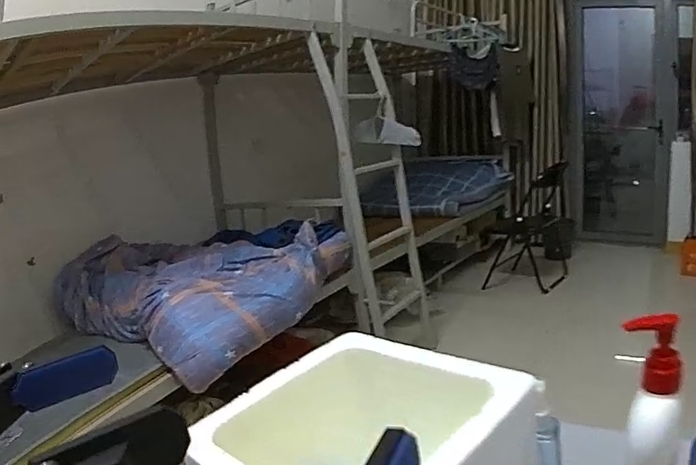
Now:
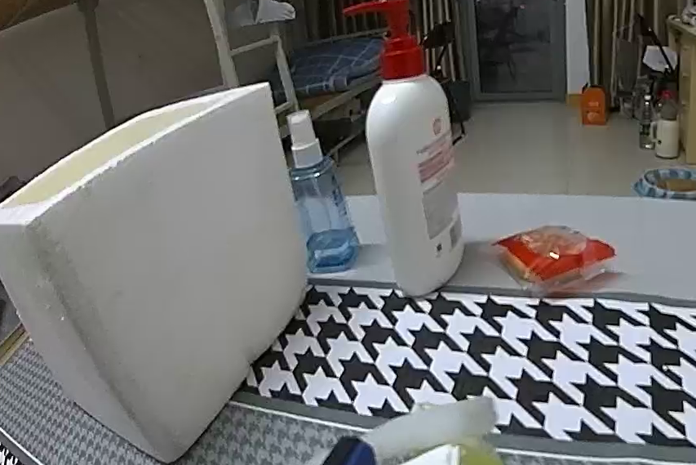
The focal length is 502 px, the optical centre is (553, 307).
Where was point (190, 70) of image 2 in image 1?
[303, 168]
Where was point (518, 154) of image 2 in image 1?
[620, 303]
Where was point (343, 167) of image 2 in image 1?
[445, 294]
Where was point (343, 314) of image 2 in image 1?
out of view
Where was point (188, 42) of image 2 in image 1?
[303, 139]
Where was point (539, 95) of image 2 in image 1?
[639, 238]
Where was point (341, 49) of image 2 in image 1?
[452, 171]
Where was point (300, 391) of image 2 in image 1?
out of view
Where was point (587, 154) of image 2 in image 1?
[686, 309]
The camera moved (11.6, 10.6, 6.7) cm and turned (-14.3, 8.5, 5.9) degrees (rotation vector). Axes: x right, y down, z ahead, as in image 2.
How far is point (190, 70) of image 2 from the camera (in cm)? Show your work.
In image 1: (303, 168)
Lens distortion: too large to triangulate
Estimated depth ≈ 217.0 cm
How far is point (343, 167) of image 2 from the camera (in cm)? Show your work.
In image 1: (445, 294)
Lens distortion: too large to triangulate
Estimated depth ≈ 267.5 cm
